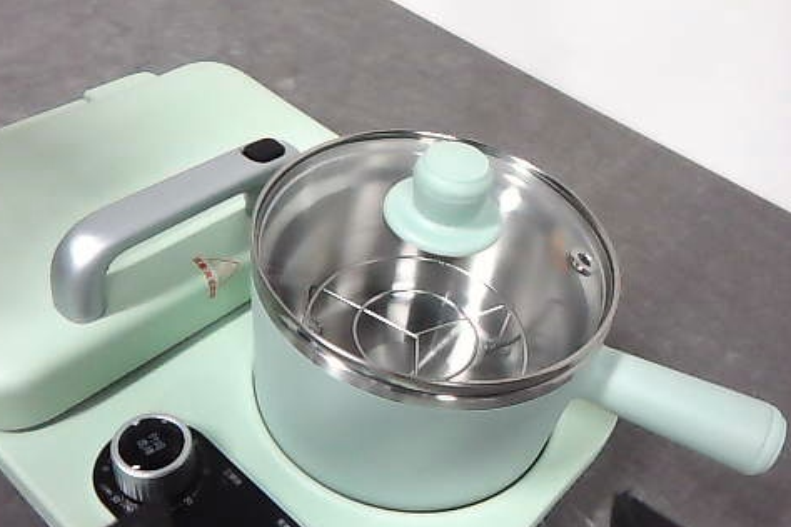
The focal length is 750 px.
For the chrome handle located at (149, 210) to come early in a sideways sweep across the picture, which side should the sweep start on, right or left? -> Left
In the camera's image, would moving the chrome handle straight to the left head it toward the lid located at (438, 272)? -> No
